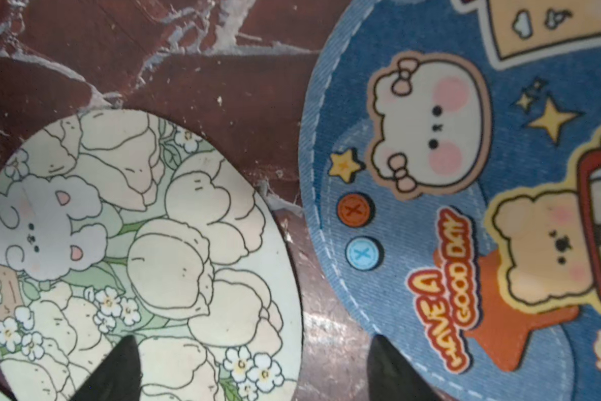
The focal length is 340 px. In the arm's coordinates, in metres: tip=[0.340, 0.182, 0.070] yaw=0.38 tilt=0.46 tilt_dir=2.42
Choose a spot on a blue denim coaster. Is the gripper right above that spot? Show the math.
Blue denim coaster: at (537, 173)
Going straight down, the gripper lands at: (280, 273)
Error right in the image: about 0.093 m
Error up in the image: about 0.045 m
Image right, in the arm's axes = (cos(yaw), sin(yaw)) = (cos(0.38), sin(0.38)) = (0.929, 0.371)
Image up, in the arm's axes = (-sin(yaw), cos(yaw)) = (-0.371, 0.929)
Move = error right * image right + error up * image up = 0.093 * (0.929, 0.371) + 0.045 * (-0.371, 0.929) = (0.070, 0.076) m
Goal = tip + move = (0.340, 0.182) + (0.070, 0.076) = (0.410, 0.258) m
Distance to move = sqrt(0.070^2 + 0.076^2) = 0.103 m
Lined up (within 0.02 m)? 0.103 >= 0.02, so no
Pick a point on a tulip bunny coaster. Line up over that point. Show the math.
Tulip bunny coaster: at (141, 258)
Going straight down, the gripper lands at: (280, 273)
Error right in the image: about -0.069 m
Error up in the image: about 0.001 m
Image right, in the arm's axes = (cos(yaw), sin(yaw)) = (cos(0.38), sin(0.38)) = (0.929, 0.371)
Image up, in the arm's axes = (-sin(yaw), cos(yaw)) = (-0.371, 0.929)
Move = error right * image right + error up * image up = -0.069 * (0.929, 0.371) + 0.001 * (-0.371, 0.929) = (-0.064, -0.025) m
Goal = tip + move = (0.340, 0.182) + (-0.064, -0.025) = (0.276, 0.157) m
Distance to move = sqrt((-0.064)^2 + (-0.025)^2) = 0.069 m
Lined up before moving (within 0.02 m)? 0.069 >= 0.02, so no
